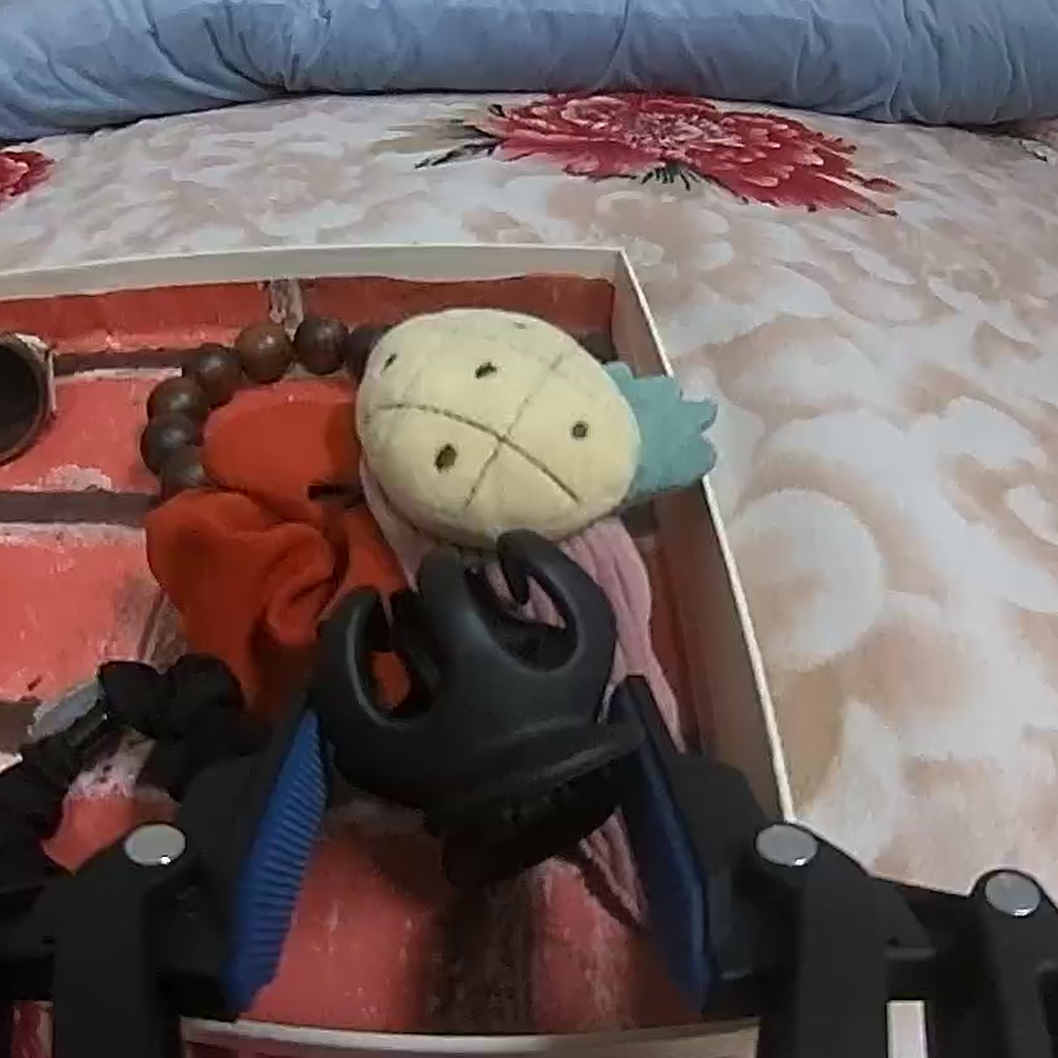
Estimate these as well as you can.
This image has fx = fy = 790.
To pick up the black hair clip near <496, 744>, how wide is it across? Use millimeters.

45 mm

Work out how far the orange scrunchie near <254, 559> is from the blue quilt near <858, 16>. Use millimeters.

655 mm

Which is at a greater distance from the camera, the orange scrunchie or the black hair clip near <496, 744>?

the orange scrunchie

